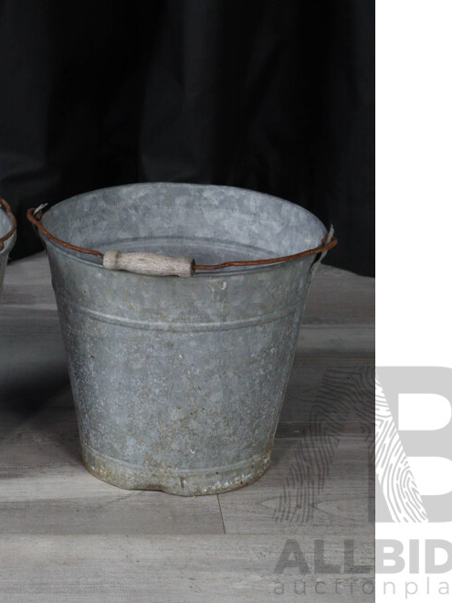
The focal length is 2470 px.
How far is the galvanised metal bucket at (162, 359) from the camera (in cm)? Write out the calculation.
Opposite edges: (183, 183), (183, 496)
Real size: about 32.8 cm
Size in pixels = 496 - 183 = 313 px
Depth = focal length * real size / size in pixels = 2470 * 32.8 / 313 = 258.8 cm
